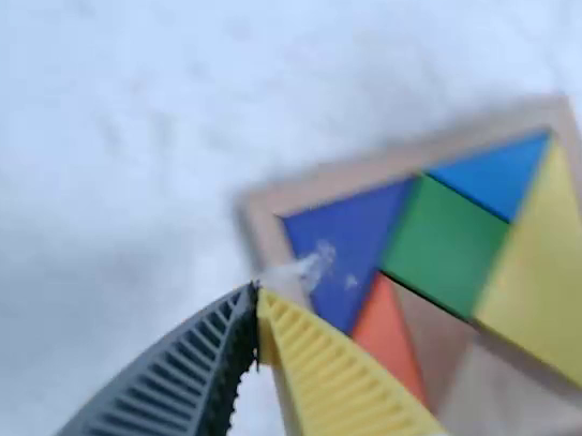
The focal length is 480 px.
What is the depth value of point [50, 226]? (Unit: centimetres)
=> ~15.7 cm.
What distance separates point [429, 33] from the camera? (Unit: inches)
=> ~6.8 in.
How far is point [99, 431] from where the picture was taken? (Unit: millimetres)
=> ~80 mm.
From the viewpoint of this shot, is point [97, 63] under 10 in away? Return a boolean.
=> True
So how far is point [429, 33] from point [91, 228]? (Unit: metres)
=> ~0.135 m.
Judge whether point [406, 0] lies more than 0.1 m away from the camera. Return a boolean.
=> True
